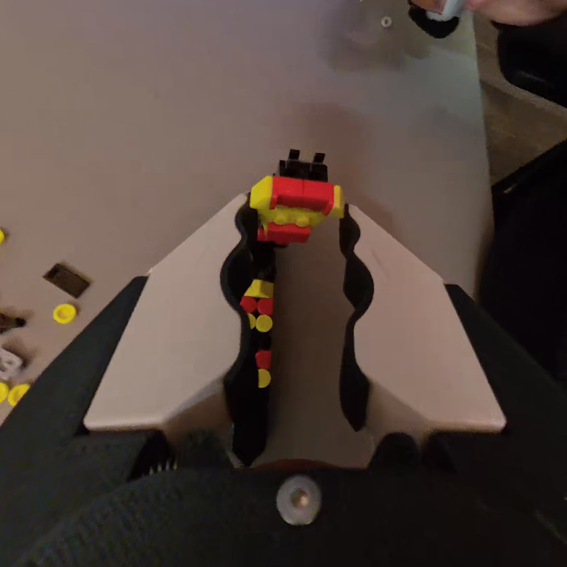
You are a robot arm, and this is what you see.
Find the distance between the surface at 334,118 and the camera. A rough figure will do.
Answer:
24 centimetres
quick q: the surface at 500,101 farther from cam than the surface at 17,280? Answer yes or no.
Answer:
Yes
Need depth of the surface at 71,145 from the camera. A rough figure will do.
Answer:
18 centimetres
